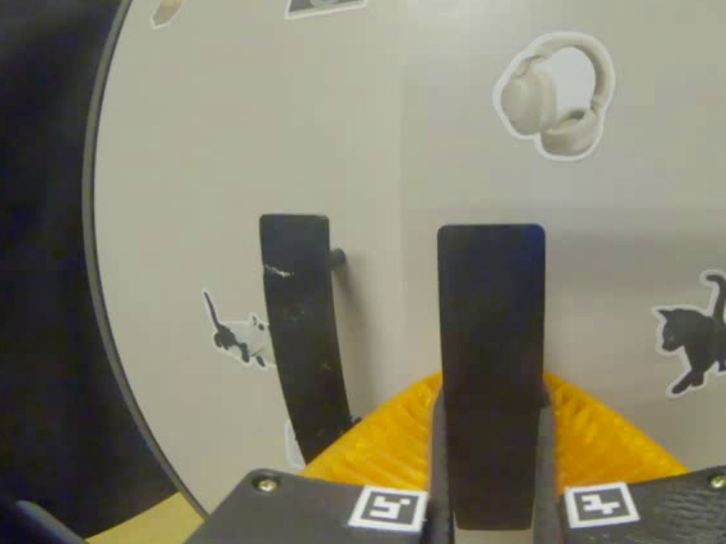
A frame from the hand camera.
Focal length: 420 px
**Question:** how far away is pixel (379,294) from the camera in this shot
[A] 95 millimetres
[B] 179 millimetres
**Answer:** B

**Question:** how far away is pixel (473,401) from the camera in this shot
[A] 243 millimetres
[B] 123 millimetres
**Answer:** B

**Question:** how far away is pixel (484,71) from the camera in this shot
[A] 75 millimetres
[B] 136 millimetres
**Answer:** B

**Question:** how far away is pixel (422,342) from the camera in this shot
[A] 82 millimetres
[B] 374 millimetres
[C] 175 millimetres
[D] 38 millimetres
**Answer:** C

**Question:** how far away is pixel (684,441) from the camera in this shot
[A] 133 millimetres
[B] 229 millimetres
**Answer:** A

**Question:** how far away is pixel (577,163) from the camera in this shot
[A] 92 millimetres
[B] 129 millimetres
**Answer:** B

